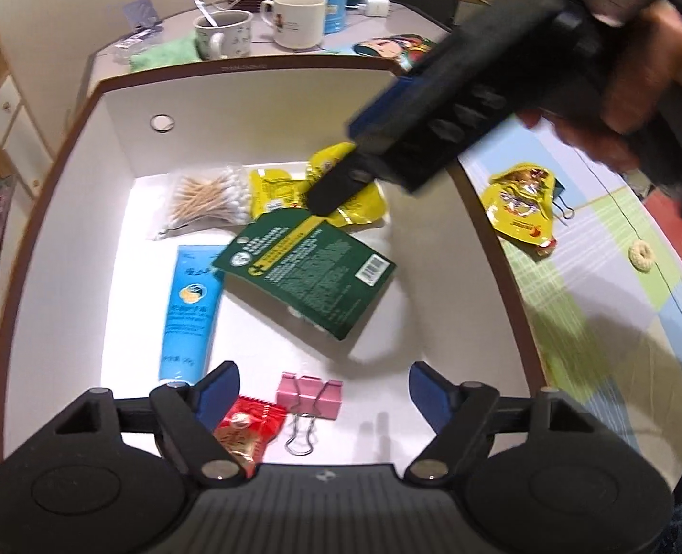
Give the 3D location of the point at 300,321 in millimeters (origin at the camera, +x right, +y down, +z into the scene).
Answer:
(-29, 32, 252)

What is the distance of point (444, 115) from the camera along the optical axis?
3.42 inches

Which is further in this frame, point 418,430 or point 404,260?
point 404,260

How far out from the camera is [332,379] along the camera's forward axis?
0.769 ft

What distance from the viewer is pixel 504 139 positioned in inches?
16.27

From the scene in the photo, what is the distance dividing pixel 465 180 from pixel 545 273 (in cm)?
18.8

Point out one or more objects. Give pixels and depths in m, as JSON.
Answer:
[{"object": "yellow packet", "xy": [520, 206], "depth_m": 0.321}, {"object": "box", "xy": [45, 244], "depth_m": 0.150}, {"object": "desk", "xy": [617, 316], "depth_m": 0.295}]

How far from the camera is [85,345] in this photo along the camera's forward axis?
19.0cm

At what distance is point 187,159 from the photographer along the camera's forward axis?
300 mm

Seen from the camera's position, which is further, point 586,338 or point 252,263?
point 586,338

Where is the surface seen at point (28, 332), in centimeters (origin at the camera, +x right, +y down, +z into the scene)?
(-15.9, 2.8, 12.8)

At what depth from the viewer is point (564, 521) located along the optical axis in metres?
0.039

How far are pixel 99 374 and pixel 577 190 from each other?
554 mm

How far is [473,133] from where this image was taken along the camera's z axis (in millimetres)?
88

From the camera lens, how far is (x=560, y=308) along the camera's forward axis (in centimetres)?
29.0

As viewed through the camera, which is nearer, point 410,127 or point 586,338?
point 410,127

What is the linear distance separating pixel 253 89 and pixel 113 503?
28.6 centimetres

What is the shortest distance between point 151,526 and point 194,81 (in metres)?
0.287
